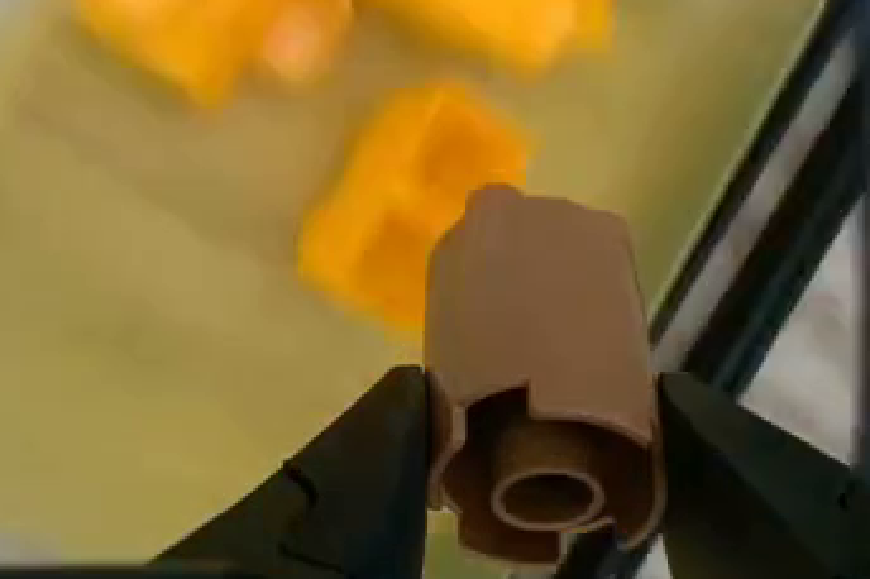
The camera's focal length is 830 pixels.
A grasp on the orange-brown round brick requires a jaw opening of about 2.7 centimeters.
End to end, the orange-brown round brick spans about 4.9 centimeters.
